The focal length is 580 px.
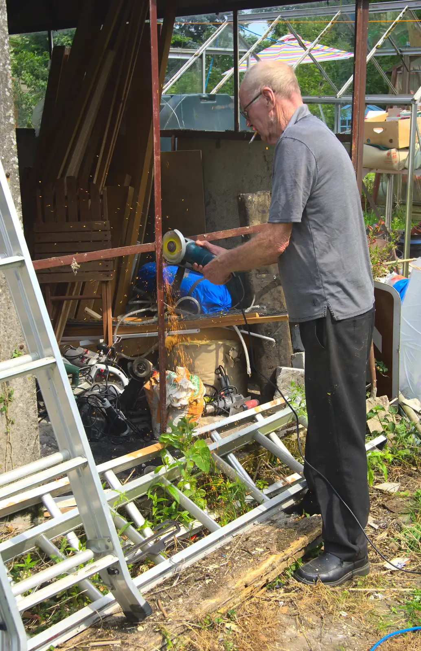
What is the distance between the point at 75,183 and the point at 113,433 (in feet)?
7.64

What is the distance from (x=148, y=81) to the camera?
6477 millimetres

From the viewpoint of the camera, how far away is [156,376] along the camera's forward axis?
14.0 feet

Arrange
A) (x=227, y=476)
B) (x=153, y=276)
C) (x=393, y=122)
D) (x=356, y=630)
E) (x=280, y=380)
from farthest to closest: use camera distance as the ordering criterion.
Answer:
(x=393, y=122) → (x=153, y=276) → (x=280, y=380) → (x=227, y=476) → (x=356, y=630)

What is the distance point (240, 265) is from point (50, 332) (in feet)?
3.59

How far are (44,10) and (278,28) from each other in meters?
14.8

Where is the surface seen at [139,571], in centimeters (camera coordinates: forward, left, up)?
(294, 36, -125)

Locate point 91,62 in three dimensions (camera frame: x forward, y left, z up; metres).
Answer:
(5.78, 1.19, 2.64)

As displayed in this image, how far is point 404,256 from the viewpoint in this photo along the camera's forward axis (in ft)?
24.6

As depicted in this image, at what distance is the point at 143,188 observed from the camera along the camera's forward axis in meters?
6.39

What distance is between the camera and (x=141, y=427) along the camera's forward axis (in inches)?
177

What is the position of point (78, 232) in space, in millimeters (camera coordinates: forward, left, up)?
(5070, 1160, 819)

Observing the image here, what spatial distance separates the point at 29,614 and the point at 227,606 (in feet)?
2.87

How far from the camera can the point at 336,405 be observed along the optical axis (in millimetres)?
2750

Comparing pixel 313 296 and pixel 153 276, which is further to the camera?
pixel 153 276

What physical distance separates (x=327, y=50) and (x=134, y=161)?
791 cm

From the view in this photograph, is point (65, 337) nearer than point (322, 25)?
Yes

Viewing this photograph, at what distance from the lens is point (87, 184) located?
5.28 m

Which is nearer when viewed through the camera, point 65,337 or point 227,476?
point 227,476

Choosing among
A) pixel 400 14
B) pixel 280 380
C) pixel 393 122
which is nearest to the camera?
pixel 280 380

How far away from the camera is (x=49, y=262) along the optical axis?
2.86 metres

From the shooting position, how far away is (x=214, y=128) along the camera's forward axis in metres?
12.7

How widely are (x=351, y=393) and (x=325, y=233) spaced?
0.78m
